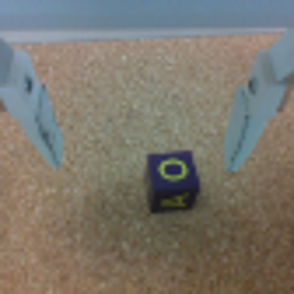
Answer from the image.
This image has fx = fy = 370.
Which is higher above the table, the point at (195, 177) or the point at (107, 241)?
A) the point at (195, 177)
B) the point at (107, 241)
A)
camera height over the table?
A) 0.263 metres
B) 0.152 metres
A)
